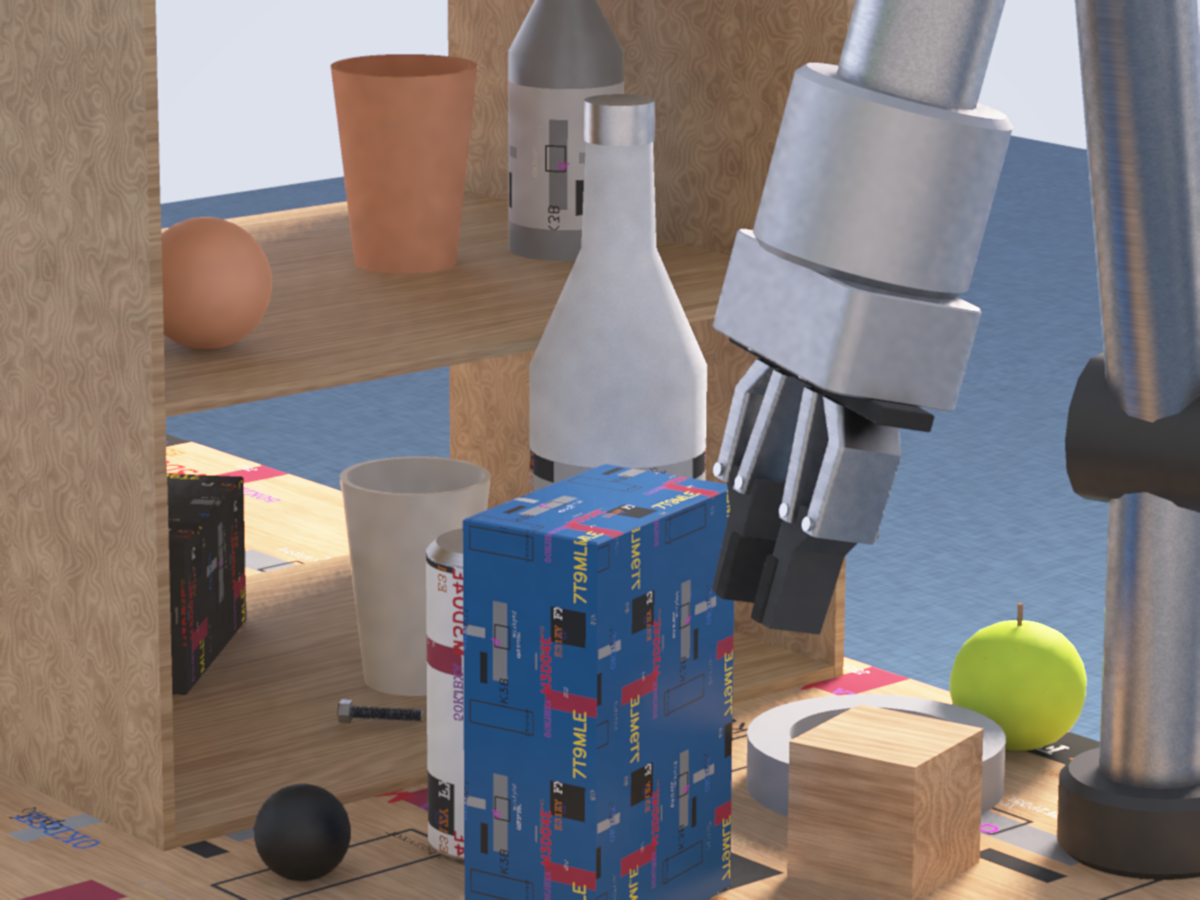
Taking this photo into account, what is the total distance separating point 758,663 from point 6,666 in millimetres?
370

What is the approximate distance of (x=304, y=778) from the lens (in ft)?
5.850

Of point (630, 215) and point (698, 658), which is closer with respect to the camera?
point (698, 658)

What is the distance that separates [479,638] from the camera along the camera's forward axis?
5.207 ft

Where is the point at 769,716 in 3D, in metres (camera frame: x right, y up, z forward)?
(0.075, -0.118, 1.811)

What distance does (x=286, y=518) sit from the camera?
2.213m

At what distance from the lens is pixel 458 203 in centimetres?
191.8

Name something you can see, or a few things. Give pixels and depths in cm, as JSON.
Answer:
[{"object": "block", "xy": [884, 803], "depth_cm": 165.1}, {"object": "bolt", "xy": [376, 713], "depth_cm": 185.4}]

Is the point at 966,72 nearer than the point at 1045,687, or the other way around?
the point at 966,72

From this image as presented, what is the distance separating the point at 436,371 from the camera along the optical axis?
594.2 centimetres

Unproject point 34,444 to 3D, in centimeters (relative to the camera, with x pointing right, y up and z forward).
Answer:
(-24.0, 0.2, 174.1)

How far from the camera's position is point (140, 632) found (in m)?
1.698

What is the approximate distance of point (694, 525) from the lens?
5.269ft

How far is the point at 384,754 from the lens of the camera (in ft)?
5.954

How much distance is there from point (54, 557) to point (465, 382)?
1.420 ft

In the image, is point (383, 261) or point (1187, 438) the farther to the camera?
point (383, 261)

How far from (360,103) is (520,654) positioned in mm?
400

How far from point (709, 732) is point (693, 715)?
0.016 m
